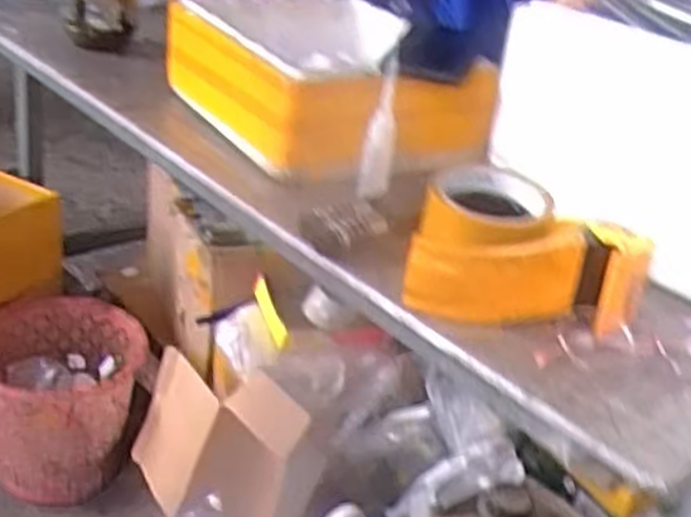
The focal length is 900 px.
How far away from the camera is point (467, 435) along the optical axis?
1318 millimetres

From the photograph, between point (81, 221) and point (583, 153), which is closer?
point (583, 153)

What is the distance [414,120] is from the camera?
2.643 ft

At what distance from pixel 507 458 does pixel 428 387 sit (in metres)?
0.158

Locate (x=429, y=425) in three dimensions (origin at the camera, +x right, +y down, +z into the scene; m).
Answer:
(0.123, 0.246, 1.325)

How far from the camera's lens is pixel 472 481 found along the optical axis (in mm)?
1224

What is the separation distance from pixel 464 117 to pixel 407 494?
592 millimetres

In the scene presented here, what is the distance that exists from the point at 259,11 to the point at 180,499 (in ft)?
2.462

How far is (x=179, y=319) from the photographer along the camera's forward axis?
157.0cm

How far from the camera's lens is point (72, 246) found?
1889mm

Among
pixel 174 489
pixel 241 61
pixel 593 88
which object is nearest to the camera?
pixel 593 88

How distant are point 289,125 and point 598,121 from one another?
0.257 m

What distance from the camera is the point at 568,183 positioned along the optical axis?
758 mm

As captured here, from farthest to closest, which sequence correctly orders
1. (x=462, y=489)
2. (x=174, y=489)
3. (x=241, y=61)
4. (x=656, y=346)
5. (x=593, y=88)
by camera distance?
(x=174, y=489) > (x=462, y=489) > (x=241, y=61) > (x=593, y=88) > (x=656, y=346)

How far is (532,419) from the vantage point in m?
0.565

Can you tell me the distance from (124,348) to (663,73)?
106.6cm

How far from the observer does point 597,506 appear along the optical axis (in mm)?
1294

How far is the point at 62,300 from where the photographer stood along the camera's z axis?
1.528 metres

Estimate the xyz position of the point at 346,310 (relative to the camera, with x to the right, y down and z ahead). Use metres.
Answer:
(0.001, 0.079, 1.353)

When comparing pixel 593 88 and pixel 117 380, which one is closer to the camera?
pixel 593 88

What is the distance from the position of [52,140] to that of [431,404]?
166.6cm

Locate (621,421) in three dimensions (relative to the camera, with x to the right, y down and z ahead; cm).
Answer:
(16.3, 9.6, 53.4)

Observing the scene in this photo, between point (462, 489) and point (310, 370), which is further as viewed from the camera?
point (310, 370)
